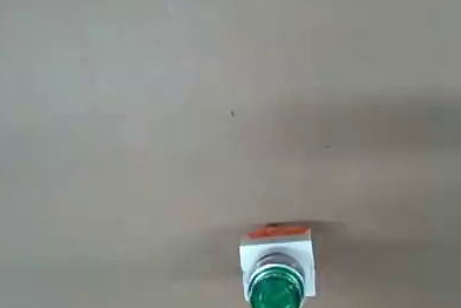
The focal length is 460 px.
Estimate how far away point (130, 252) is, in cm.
27.6
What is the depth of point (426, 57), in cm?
25.4
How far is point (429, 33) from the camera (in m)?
0.25
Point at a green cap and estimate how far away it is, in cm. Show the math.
Pixel: (277, 286)
Edges: (250, 293), (303, 293)
Span in the image = 303 - 250 = 53 px
Actual span: about 2.4 cm
Depth = focal length * actual span / span in the image = 460 * 2.4 / 53 = 20.8 cm
